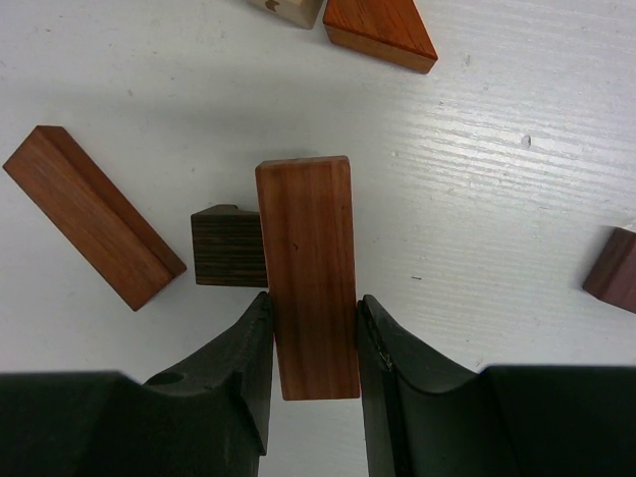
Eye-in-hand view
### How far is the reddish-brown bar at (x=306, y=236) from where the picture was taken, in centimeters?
12.7 centimeters

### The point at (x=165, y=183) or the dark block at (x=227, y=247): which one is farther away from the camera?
The point at (x=165, y=183)

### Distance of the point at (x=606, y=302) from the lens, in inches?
6.3 inches

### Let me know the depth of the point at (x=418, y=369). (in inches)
3.1 inches

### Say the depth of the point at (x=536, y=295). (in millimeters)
174 millimeters

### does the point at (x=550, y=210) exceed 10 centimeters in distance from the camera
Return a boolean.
True

